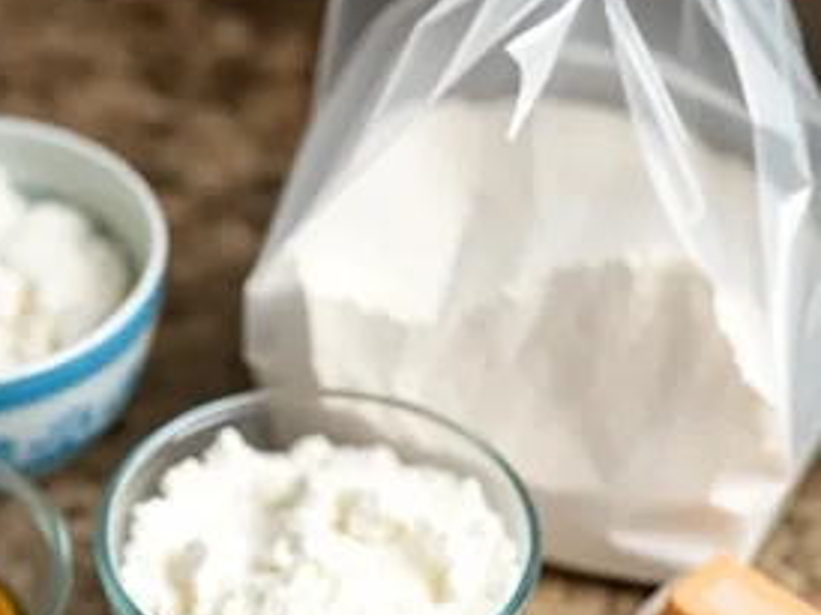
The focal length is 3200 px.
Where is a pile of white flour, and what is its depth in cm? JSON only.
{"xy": [319, 556], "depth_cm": 97.0}
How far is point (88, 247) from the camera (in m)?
1.095
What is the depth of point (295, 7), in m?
1.279
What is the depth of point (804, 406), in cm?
100.5
